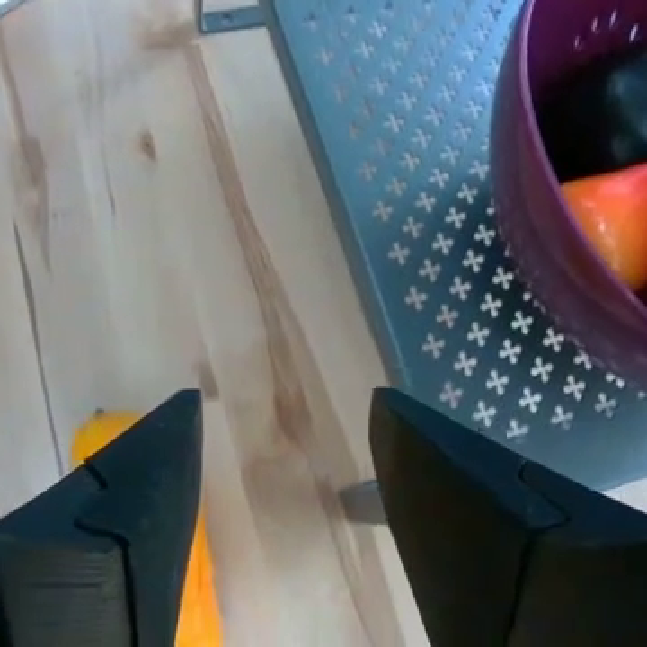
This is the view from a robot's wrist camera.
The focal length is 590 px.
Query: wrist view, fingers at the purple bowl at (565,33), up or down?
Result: up
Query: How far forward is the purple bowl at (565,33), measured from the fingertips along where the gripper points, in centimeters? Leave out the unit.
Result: 7.8
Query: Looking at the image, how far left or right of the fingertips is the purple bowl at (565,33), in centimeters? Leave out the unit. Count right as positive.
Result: 7.6
